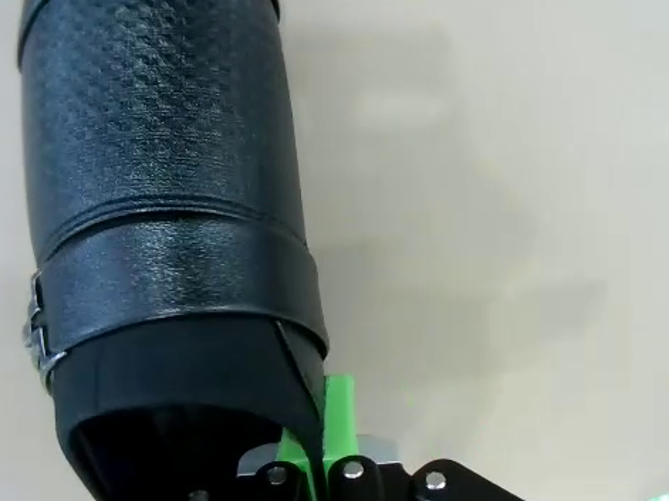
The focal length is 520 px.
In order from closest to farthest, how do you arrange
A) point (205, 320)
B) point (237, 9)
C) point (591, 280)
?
point (205, 320), point (237, 9), point (591, 280)

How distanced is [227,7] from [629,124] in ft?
0.542

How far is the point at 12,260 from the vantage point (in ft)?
0.594

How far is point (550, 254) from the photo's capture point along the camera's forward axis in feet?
0.661

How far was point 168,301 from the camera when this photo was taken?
9.9 cm

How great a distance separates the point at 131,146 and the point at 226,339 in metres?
0.047

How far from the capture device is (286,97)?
13.5cm

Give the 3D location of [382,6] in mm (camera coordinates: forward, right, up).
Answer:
(167, 17, 86)

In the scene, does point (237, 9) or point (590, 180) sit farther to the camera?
point (590, 180)

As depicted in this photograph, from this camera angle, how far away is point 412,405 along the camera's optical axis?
21.7 centimetres

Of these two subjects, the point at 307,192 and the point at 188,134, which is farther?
the point at 307,192

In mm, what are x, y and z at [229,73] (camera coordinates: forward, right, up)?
(118, -25, 43)

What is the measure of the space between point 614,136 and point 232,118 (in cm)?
15.8

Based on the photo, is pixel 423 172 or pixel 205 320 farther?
pixel 423 172

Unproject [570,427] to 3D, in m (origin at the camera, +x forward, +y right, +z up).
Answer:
(0.231, 0.120, -0.089)

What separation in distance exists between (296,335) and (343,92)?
0.318 feet

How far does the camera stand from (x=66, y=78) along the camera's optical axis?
10.8 cm

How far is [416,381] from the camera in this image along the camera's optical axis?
213mm

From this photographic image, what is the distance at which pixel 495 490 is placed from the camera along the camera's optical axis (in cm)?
9.2

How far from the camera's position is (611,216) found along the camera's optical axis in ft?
0.653

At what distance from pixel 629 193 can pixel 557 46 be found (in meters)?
0.071

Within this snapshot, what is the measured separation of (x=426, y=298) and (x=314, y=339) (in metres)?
0.090

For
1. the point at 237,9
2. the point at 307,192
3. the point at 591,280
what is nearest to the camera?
the point at 237,9
